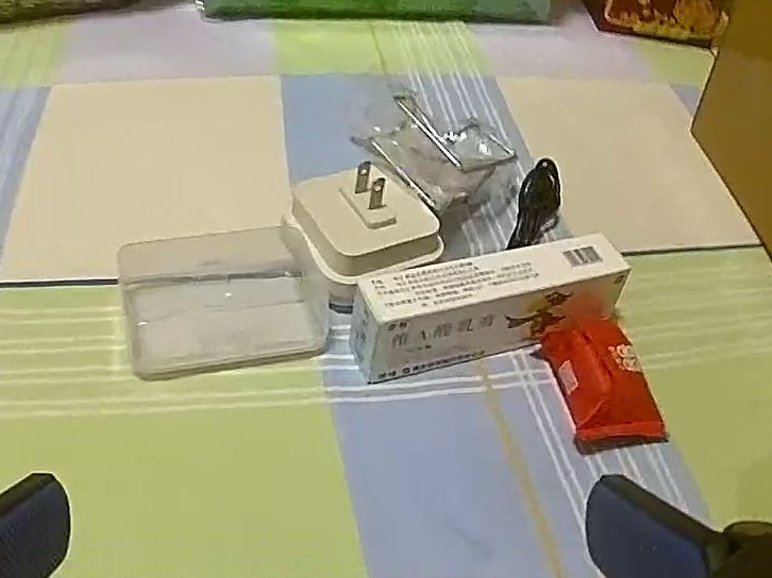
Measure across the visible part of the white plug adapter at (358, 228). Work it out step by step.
Real span ≈ 5.8 cm
Endpoints: (310, 253), (419, 199)
Apparent span = sqrt((419 - 310)^2 + (253 - 199)^2) = 122 px
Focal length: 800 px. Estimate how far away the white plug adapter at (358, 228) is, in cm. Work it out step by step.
Depth = focal length * real span / apparent span = 800 * 5.8 / 122 = 38.0 cm
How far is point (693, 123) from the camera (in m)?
0.486
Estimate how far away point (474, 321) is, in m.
0.322
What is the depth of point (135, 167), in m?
0.411
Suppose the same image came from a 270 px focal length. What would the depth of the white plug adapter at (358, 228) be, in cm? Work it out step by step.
Depth = focal length * real span / apparent span = 270 * 5.8 / 122 = 12.8 cm
